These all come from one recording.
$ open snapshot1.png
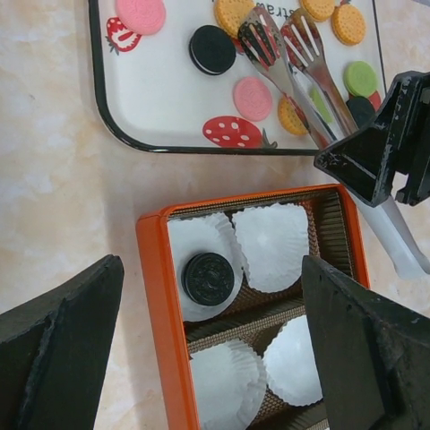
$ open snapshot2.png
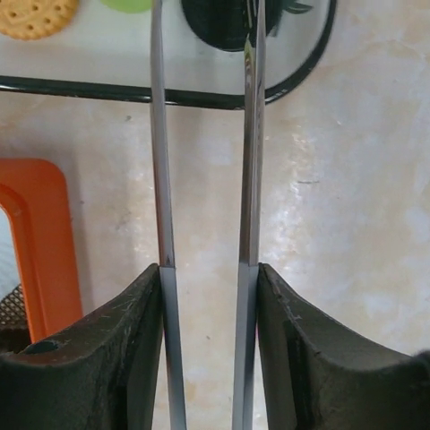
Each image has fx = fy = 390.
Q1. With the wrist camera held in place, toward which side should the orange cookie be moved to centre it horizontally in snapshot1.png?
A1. Left

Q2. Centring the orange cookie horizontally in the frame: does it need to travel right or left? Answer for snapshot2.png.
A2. Right

